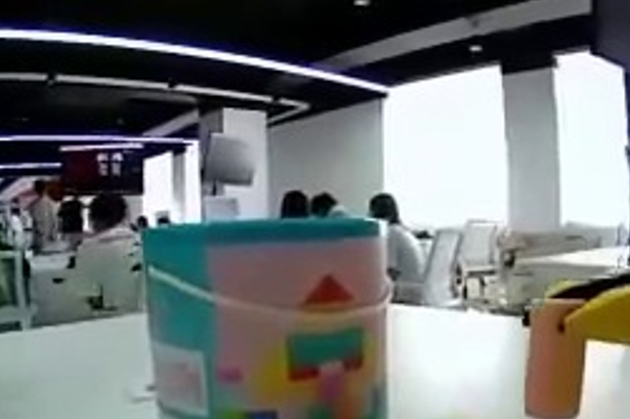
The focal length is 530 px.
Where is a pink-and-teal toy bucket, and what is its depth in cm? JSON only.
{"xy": [267, 309], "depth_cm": 34.1}
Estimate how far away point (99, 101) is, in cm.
569.8
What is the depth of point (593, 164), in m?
4.41
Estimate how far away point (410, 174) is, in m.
5.53
